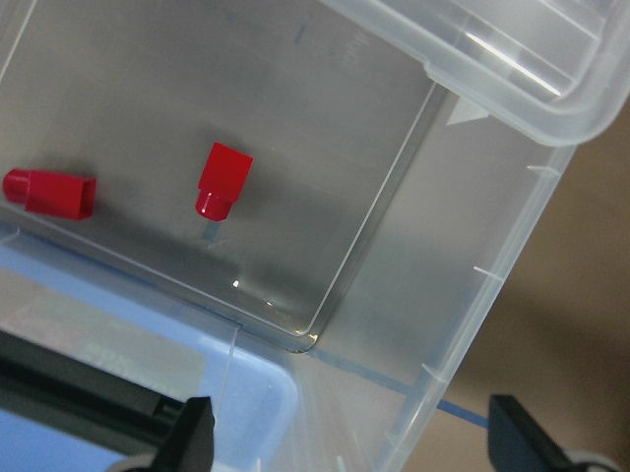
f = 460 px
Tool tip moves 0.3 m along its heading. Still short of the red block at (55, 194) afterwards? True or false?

False.

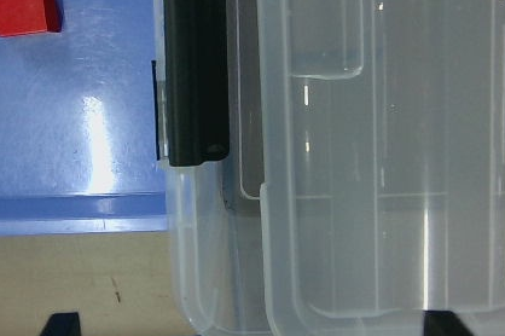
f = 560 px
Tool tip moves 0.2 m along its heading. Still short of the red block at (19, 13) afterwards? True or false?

True.

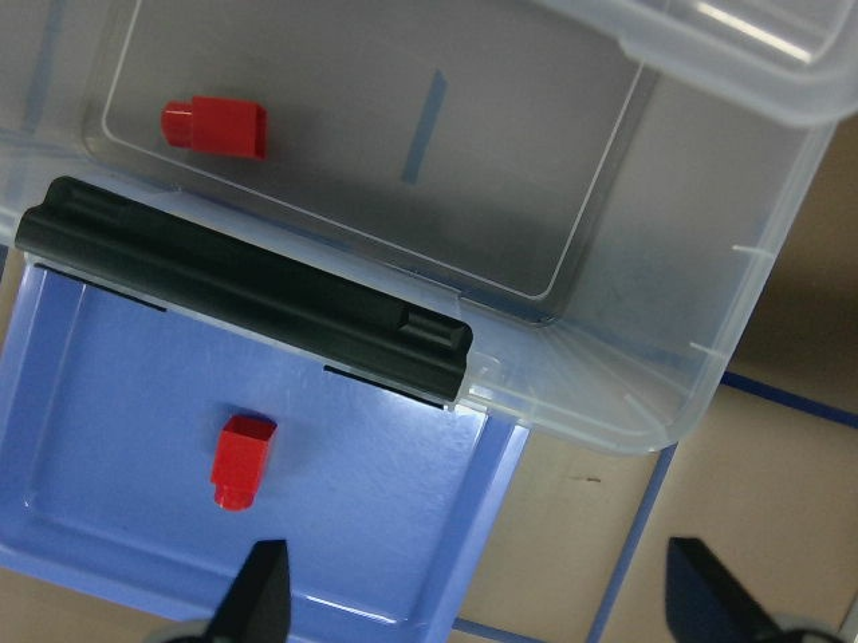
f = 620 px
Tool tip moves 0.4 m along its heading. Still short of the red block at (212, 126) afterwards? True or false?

False.

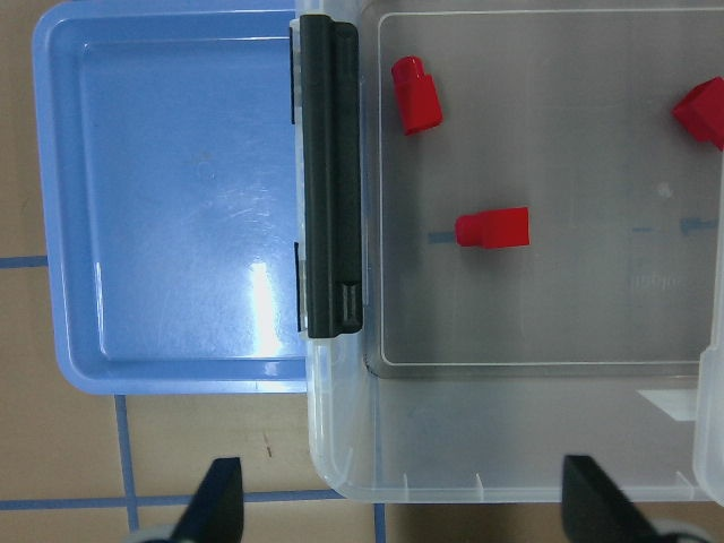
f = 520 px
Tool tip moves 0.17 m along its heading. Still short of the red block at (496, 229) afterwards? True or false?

True.

